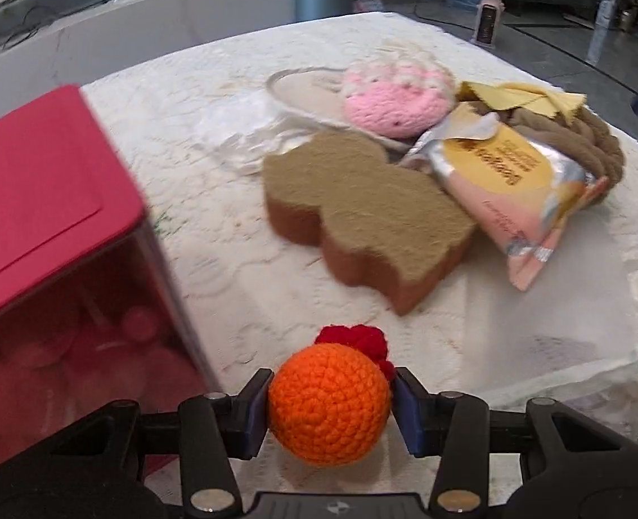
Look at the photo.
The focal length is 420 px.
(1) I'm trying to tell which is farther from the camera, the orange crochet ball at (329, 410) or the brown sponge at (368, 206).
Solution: Probably the brown sponge.
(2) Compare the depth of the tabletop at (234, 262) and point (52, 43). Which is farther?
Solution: point (52, 43)
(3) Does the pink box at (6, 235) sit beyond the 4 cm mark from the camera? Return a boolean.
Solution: True
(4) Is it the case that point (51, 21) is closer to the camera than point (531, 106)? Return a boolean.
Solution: False
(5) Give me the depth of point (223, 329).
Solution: It's about 20.6 cm away.
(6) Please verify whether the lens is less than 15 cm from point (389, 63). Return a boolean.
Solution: False
